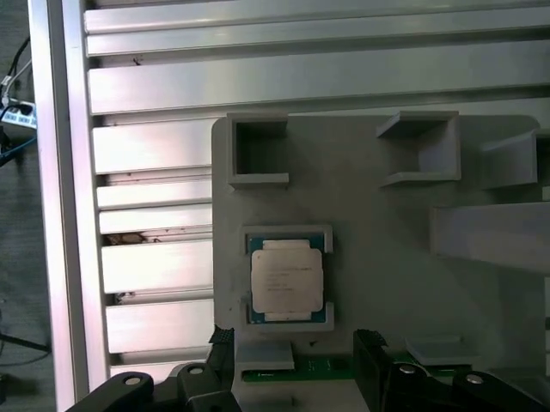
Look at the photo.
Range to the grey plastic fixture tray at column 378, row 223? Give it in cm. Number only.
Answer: 22.0
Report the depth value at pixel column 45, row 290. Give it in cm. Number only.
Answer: 104.5
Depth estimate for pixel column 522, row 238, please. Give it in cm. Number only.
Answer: 14.1
